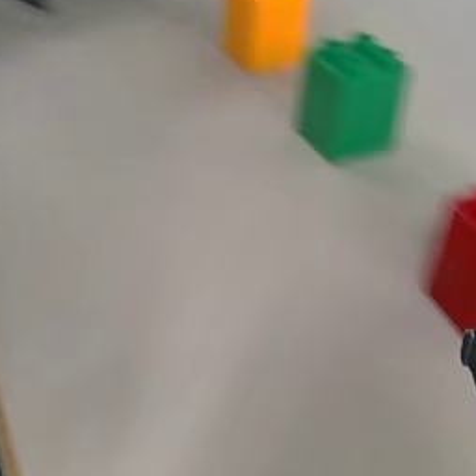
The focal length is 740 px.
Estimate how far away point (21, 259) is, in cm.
25.8
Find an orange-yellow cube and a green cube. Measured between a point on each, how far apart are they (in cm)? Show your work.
Orange-yellow cube: pixel (266, 0), depth ≈ 34.1 cm
Green cube: pixel (354, 86), depth ≈ 28.1 cm
Gap across the image ≈ 6.2 cm
Depth gap = 34.1 - 28.1 = 6.0 cm
Distance = √(gap across the image² + depth gap²) = √(6.2² + 6.0²) = 8.6 cm
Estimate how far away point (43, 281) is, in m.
0.249
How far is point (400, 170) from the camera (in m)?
0.297
